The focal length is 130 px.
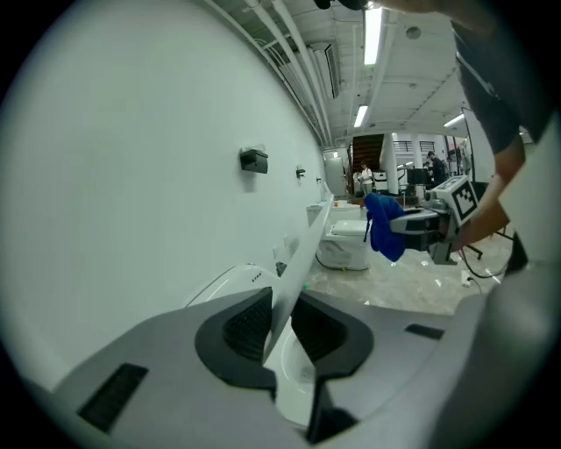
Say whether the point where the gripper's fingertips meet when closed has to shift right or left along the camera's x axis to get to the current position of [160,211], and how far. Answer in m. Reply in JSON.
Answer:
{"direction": "left", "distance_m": 0.421}

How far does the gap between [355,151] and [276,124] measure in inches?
244.75

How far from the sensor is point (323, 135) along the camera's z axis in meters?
4.052

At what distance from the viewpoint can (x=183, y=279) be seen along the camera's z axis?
0.426 m

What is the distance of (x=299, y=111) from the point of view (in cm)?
226.8

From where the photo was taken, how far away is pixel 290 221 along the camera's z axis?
4.828 feet

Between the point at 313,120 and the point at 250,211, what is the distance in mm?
3695

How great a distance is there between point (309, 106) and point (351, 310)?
3.608m

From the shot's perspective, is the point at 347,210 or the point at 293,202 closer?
the point at 293,202

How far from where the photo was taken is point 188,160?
1.489 feet

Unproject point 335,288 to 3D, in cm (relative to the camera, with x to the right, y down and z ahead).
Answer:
(48.5, 56.9, 106.3)

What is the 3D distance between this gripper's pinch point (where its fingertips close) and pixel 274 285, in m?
0.392

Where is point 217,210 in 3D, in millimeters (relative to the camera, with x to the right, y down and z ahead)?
(-302, -64, 601)

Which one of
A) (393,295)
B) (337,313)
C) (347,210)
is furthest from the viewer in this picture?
(347,210)

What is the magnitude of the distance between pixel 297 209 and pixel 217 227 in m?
1.263

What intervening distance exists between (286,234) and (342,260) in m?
0.663

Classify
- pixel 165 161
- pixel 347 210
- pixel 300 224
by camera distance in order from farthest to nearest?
pixel 347 210 > pixel 300 224 > pixel 165 161

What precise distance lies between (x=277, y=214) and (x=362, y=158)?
6.788 m

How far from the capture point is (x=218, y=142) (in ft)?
1.934

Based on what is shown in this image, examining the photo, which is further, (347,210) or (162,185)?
(347,210)

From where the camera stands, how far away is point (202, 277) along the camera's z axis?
1.659 feet

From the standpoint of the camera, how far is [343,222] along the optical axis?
1.362m

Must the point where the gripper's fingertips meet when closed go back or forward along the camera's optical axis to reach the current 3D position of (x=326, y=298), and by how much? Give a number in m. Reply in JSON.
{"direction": "back", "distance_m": 0.024}

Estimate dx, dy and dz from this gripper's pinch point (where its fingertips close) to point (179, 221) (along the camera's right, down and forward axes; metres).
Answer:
(-0.390, -0.064, 0.319)

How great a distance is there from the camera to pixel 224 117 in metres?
0.608

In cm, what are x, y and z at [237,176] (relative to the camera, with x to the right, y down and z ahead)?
(-24.9, -27.9, 73.1)
